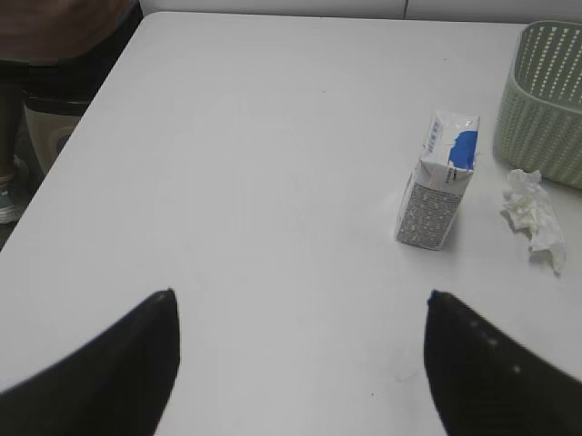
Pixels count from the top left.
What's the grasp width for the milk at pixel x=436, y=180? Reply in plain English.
Edge to edge, the milk at pixel x=436, y=180 spans 3.9cm.

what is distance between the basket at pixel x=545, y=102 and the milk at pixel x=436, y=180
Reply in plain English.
The 3D distance between the basket at pixel x=545, y=102 and the milk at pixel x=436, y=180 comes to 13.7cm.

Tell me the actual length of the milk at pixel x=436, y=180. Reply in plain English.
Along its longest axis, the milk at pixel x=436, y=180 measures 11.9cm.

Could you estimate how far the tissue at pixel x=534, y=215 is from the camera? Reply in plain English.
From the lens, the tissue at pixel x=534, y=215 is about 40.1cm away.

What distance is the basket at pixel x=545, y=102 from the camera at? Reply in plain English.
The distance from the camera to the basket at pixel x=545, y=102 comes out to 38.4cm.

